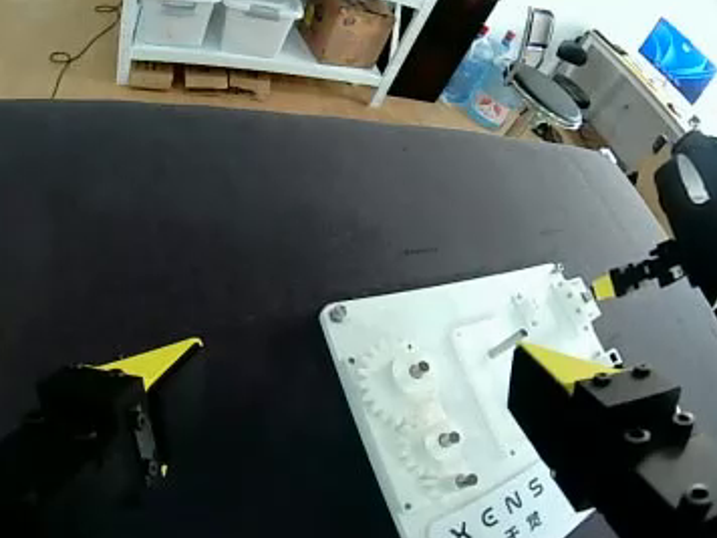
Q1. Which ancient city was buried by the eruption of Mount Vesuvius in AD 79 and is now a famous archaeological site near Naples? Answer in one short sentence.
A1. The city was Pompeii.

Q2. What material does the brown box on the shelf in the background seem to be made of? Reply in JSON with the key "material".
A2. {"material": "cardboard"}

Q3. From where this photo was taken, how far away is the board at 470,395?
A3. 31.6 cm

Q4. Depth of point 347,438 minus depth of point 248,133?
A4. -11.2 cm

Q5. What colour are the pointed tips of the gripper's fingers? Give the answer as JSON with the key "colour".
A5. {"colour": "yellow"}

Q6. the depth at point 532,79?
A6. 142.5 cm

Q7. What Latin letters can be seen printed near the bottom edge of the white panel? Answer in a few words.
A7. The letters XENS

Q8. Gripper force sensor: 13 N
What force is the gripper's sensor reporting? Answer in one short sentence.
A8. The gripper's sensor is reporting a force of 13 N.

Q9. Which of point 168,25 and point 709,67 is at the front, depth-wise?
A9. point 168,25

